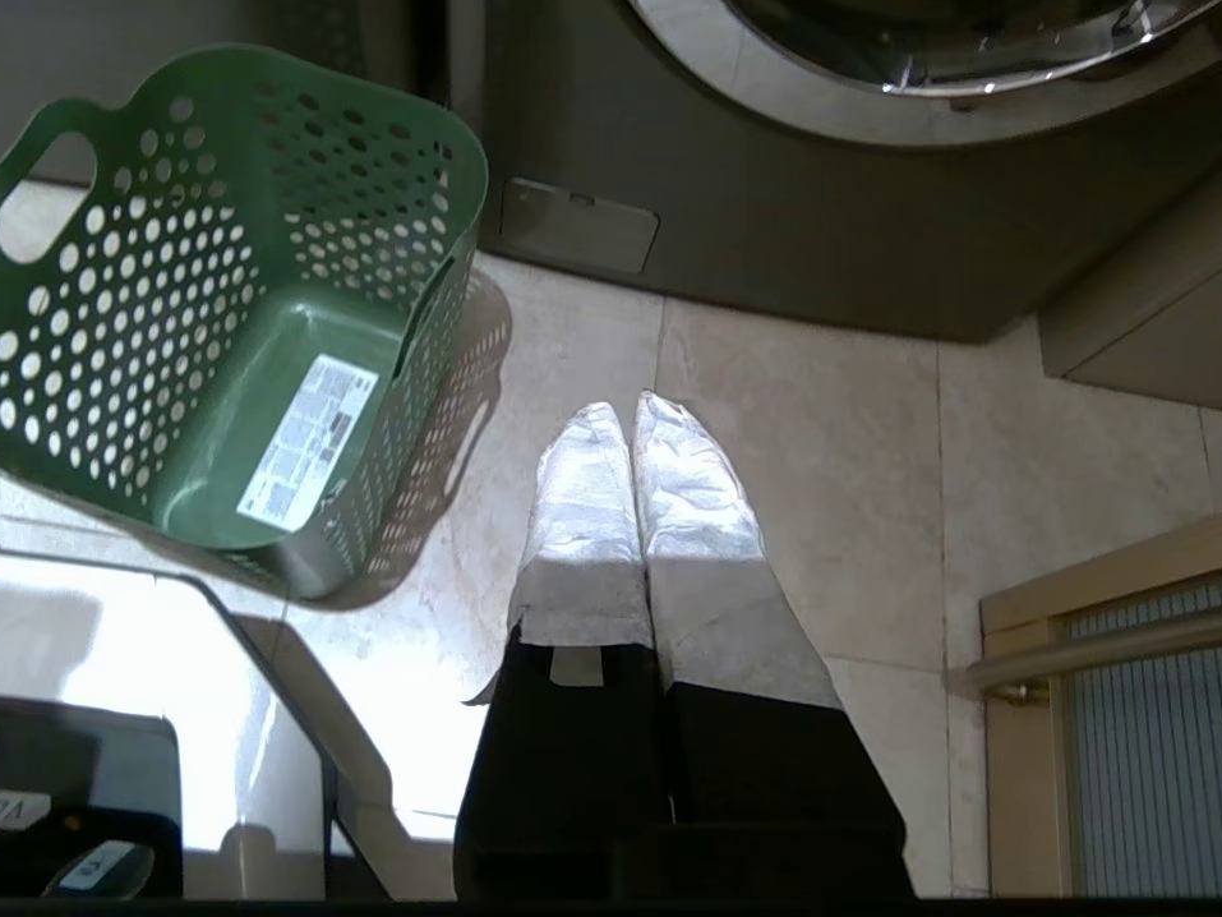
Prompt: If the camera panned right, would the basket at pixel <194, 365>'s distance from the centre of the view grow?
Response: Yes

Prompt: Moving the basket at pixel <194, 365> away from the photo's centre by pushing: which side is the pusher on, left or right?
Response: Right

